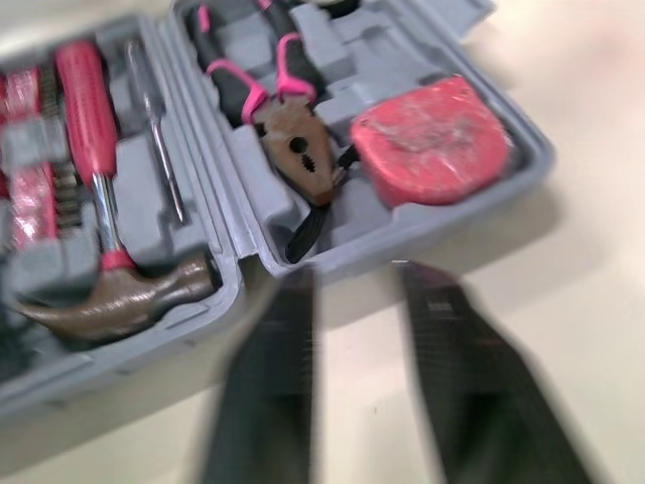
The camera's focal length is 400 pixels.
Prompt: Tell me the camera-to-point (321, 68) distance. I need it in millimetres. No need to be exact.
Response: Approximately 197 millimetres

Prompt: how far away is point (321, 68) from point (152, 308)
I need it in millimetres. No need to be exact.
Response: Approximately 138 millimetres

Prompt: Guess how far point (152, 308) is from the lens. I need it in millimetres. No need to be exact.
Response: Approximately 147 millimetres

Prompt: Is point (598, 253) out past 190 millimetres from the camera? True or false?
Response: False

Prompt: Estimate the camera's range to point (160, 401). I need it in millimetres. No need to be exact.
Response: Approximately 143 millimetres

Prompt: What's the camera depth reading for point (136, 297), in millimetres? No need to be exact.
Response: Approximately 149 millimetres

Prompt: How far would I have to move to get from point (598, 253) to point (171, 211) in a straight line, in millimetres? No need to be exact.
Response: Approximately 171 millimetres

